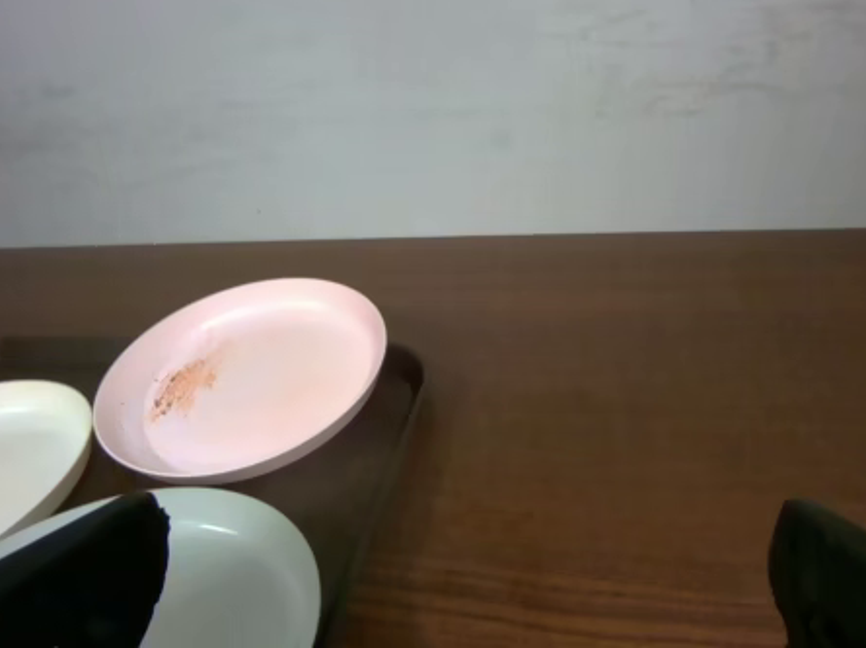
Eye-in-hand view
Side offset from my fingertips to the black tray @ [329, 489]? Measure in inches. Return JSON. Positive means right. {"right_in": -3.0}
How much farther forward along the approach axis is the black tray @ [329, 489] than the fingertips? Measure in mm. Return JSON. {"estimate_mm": 199}
